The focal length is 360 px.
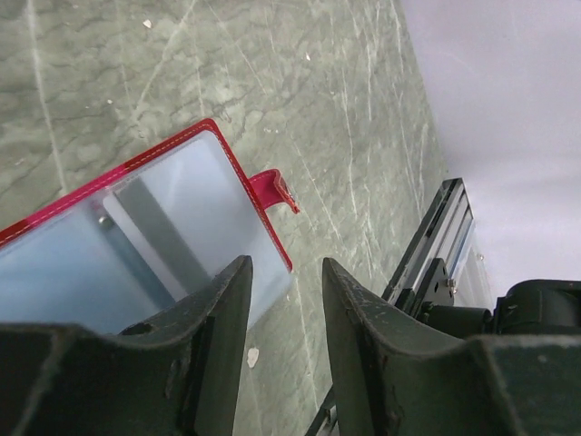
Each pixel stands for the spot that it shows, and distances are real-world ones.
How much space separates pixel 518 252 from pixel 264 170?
53.7cm

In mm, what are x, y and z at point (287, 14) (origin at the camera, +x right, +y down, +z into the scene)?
(-2, -150, 257)

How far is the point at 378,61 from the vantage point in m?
0.37

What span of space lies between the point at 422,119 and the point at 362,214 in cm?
22.0

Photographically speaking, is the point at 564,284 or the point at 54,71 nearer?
the point at 54,71

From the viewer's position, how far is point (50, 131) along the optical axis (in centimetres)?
13.5

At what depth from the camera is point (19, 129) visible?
0.13 m

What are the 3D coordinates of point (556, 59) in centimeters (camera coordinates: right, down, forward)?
(32.1, -19.4, 42.4)

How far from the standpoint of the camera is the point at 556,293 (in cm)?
29.0

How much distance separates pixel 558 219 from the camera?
1.705 feet

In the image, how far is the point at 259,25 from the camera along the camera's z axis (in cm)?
23.2

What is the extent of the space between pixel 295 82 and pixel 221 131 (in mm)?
87

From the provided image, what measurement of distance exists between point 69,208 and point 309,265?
0.15 meters

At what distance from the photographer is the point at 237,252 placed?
0.18 meters

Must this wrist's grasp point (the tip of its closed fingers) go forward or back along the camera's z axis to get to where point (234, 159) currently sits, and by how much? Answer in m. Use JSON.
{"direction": "forward", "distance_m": 0.049}

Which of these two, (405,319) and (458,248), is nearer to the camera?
(405,319)

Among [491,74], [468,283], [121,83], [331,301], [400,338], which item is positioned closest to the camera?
[400,338]

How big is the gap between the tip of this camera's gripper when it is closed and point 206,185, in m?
0.06

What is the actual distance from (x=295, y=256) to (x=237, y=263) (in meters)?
0.11

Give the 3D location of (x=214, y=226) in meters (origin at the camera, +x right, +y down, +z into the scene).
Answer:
(-0.036, 0.003, 0.172)

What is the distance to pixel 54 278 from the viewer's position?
123 mm

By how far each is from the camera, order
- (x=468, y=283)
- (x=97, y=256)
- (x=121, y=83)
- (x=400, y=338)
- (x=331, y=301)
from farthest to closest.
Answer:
(x=468, y=283) → (x=121, y=83) → (x=97, y=256) → (x=331, y=301) → (x=400, y=338)

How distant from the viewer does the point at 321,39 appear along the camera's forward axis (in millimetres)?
290

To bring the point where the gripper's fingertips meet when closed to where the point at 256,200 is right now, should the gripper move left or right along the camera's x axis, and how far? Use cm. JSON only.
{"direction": "left", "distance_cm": 2.0}

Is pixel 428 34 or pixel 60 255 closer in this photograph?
pixel 60 255

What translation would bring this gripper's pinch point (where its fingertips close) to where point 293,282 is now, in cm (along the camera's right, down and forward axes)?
(0.1, 2.2, 8.3)

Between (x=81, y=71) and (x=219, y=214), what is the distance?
0.274 ft
